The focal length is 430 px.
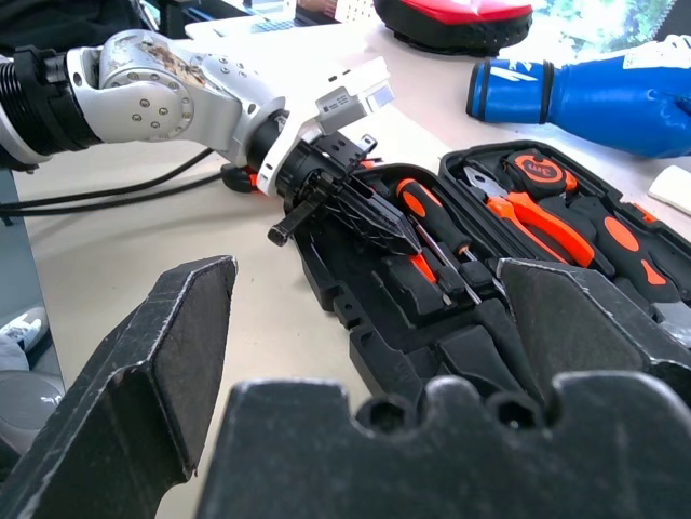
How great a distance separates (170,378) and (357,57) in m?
0.63

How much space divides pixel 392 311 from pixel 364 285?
0.089 ft

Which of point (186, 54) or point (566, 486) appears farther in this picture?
point (186, 54)

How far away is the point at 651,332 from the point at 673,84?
45.2cm

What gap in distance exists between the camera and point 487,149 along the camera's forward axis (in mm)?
404

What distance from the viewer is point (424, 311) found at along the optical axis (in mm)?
271

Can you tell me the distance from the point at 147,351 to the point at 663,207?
0.47 meters

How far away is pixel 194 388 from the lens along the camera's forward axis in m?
0.07

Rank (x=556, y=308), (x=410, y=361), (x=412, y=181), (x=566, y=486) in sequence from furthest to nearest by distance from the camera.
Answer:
1. (x=412, y=181)
2. (x=410, y=361)
3. (x=556, y=308)
4. (x=566, y=486)

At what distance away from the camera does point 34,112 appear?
23.6 cm

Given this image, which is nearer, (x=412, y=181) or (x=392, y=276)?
(x=392, y=276)

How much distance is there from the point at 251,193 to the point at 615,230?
0.30 metres

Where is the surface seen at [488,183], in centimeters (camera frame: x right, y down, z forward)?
(13.0, -6.5, 37.4)

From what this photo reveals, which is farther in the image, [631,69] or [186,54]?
[631,69]

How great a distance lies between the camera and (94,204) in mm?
334

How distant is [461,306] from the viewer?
0.916 feet

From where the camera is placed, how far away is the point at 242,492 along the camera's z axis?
4.2 centimetres

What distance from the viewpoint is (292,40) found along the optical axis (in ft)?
2.09

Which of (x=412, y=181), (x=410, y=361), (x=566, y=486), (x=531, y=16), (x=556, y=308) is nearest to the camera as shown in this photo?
(x=566, y=486)

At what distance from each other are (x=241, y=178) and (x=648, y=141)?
0.39 meters

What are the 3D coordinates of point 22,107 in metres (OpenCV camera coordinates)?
(-0.178, -0.083, 0.234)

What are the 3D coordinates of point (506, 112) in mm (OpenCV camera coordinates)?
(183, -158, 464)

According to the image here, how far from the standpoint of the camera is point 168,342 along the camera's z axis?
64 millimetres
